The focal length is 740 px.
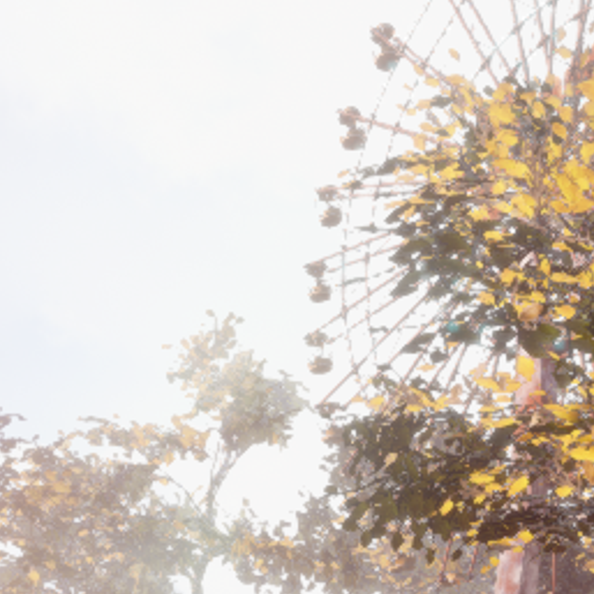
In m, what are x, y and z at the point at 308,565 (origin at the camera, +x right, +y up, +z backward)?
(0.82, -21.95, -56.59)

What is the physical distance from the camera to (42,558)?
46.0 metres

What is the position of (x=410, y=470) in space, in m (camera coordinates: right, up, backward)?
(2.21, -3.61, -14.56)

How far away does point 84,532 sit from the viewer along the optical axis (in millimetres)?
53711

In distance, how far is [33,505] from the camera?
47556mm

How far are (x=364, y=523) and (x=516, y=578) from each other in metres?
37.9

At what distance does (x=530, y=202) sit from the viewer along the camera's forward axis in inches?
536

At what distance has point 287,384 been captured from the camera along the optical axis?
62324 mm

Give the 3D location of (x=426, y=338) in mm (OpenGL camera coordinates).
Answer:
(2637, -1077, -15813)

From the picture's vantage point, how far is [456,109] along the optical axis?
1979 cm

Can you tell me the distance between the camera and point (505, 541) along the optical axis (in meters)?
18.5

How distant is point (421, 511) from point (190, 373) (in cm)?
4965

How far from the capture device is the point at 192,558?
5534cm

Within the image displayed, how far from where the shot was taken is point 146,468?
54.6m
